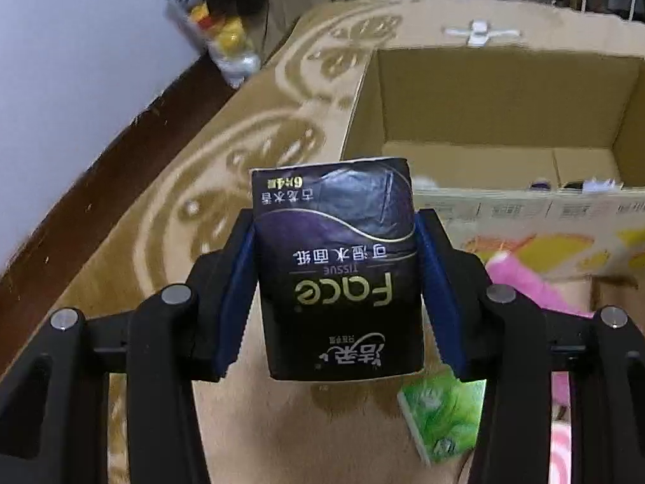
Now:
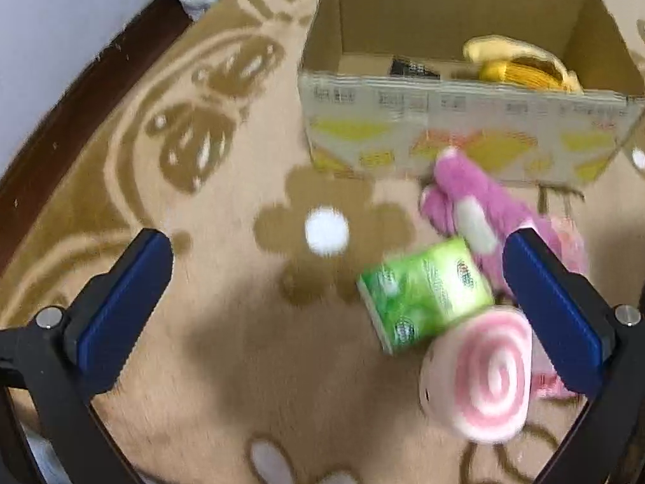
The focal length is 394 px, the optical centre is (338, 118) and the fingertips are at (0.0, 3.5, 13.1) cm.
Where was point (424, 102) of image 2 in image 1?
[475, 210]
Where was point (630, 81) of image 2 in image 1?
out of view
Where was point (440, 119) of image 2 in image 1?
[491, 225]
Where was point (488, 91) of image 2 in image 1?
[543, 196]
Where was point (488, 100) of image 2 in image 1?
[543, 204]
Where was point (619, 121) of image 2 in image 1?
out of view
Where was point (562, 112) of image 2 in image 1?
[621, 211]
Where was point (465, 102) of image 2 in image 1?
[519, 209]
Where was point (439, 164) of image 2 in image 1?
[488, 268]
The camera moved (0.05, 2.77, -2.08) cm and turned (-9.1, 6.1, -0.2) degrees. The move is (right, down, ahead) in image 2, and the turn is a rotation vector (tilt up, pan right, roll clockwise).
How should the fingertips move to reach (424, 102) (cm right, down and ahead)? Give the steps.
In image 1: (475, 210)
Lens distortion: too large to triangulate
Depth ≈ 23.7 cm
Right of the camera = (x − centre x) × depth / focal length = (424 − 338) × 23.7 / 394 = 5.2 cm
Down from the camera = (y − centre y) × depth / focal length = (102 − 118) × 23.7 / 394 = -1.0 cm
From the fingertips = (right, down, depth) − fingertips = (5.2, -1.0, 23.7) − (0.0, 3.5, 13.1) = (5.2, -4.5, 10.6) cm
Would the fingertips close on that exact spot? no
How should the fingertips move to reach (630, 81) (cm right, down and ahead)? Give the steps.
In image 1: out of view, so can't triangulate
Depth ≈ 23.3 cm
Right of the camera ≈ 21.9 cm
Down from the camera ≈ -2.8 cm
From the fingertips = (right, down, depth) − fingertips = (21.9, -2.8, 23.3) − (0.0, 3.5, 13.1) = (21.9, -6.3, 10.2) cm
Would the fingertips close on that exact spot? no
